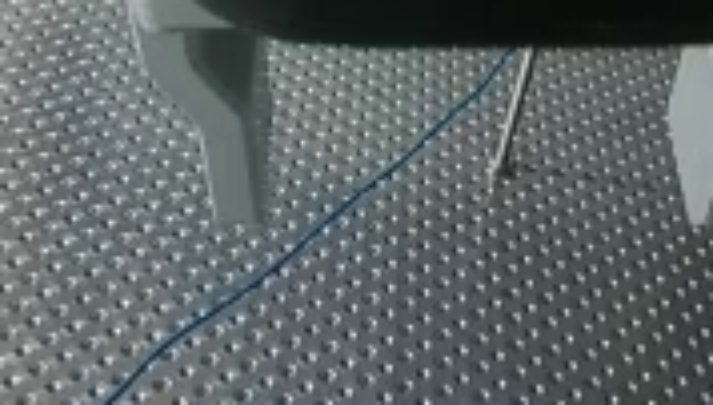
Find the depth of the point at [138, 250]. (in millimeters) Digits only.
669

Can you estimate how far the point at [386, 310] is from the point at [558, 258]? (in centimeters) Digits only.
12

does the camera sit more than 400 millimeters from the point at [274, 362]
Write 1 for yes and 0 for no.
1

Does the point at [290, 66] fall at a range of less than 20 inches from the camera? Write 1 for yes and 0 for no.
0

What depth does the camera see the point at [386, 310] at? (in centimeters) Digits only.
66

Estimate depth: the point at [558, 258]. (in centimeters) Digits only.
72

